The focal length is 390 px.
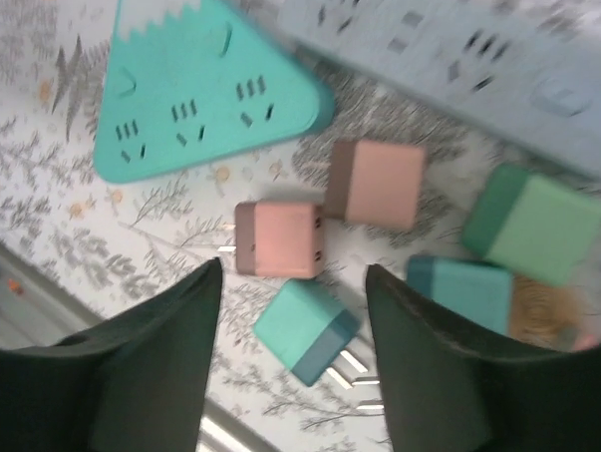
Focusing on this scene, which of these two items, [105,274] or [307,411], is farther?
[105,274]

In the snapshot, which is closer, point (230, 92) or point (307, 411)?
point (230, 92)

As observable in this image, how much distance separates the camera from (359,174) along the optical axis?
189 mm

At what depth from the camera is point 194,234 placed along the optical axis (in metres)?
0.257

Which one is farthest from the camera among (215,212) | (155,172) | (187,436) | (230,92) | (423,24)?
(215,212)

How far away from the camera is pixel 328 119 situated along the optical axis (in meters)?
0.211

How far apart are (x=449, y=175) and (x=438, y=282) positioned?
0.058 meters

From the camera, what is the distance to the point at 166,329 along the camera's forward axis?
86 millimetres

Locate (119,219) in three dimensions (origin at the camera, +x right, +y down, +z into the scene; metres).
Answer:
(-0.130, -0.005, 0.279)

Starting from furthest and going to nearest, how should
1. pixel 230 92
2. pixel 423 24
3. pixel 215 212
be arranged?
1. pixel 215 212
2. pixel 230 92
3. pixel 423 24

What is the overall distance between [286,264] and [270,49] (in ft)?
0.355

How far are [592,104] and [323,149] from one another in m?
0.124

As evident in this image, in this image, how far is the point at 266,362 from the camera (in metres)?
0.243

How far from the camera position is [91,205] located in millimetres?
288

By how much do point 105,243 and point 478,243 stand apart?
0.249 metres

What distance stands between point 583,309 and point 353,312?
0.110 meters

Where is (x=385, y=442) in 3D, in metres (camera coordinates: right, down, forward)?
(0.047, 0.121, 0.220)

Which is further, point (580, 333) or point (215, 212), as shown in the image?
point (215, 212)

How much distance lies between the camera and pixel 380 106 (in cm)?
21.0

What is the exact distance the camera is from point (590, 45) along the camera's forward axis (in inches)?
6.91

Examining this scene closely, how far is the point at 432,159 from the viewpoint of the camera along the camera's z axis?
202mm

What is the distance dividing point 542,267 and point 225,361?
188 millimetres

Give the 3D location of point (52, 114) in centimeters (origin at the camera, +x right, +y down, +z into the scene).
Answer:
(-19.2, -8.6, 29.8)
